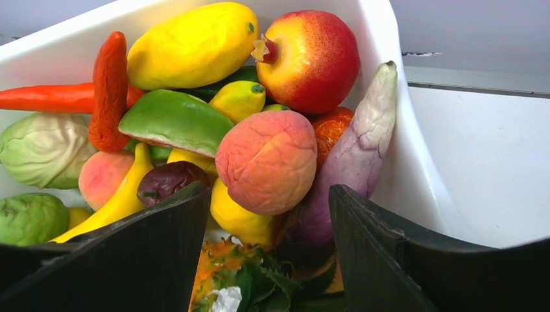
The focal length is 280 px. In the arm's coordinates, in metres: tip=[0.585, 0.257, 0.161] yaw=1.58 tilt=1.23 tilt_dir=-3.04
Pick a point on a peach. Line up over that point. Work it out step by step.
Peach: pixel (266, 155)
Going straight down, the gripper lands at: (271, 191)
Offset right in the image ≈ -0.001 m
Offset up in the image ≈ 0.018 m
Image right, in the arm's axes = (cos(yaw), sin(yaw)) = (cos(1.58), sin(1.58)) = (-0.009, 1.000)
Image up, in the arm's axes = (-sin(yaw), cos(yaw)) = (-1.000, -0.009)
Move = offset right · image right + offset up · image up = -0.001 · (-0.009, 1.000) + 0.018 · (-1.000, -0.009) = (-0.018, -0.001) m
Target = tip + move = (0.585, 0.257) + (-0.018, -0.001) = (0.567, 0.256) m
Length of the move = √((-0.018)² + (-0.001)²) = 0.018 m
Lined up already (within 0.02 m)? 0.018 < 0.02, so yes
